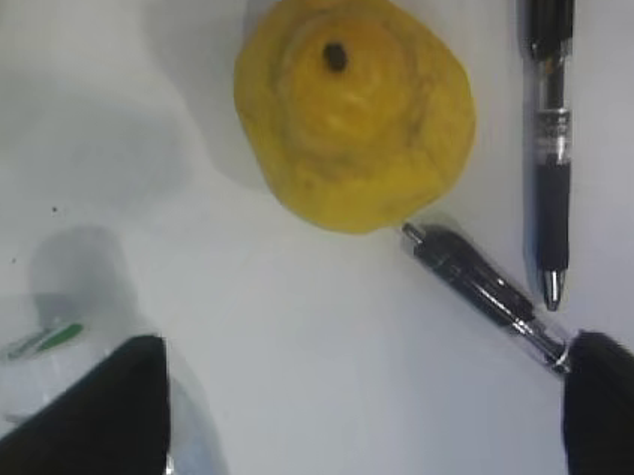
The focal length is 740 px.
Prompt: Is the yellow pear at <355, 104> small enough across to fit a 20 centimetres opening? Return a boolean.
Response: True

Prompt: I want to know how far the yellow pear at <355, 104> is from the bottle at <35, 367>. Give it in cm. A rough figure will do.
Response: 13

Prompt: the bottle at <35, 367> or the yellow pear at <355, 104> nearer to camera
Response: yellow pear

